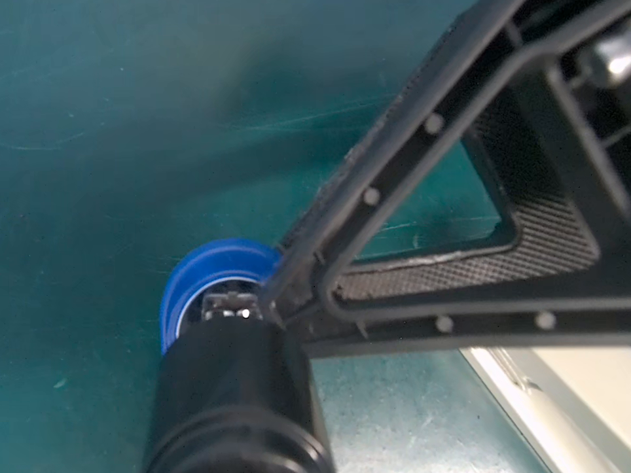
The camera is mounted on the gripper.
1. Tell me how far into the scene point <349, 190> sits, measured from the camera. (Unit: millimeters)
87 mm
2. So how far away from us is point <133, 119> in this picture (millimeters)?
164 mm
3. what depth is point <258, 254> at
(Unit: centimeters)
11 cm
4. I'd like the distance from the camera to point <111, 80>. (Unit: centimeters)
16 cm
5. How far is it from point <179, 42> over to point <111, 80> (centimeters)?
3 cm
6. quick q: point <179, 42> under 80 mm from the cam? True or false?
False
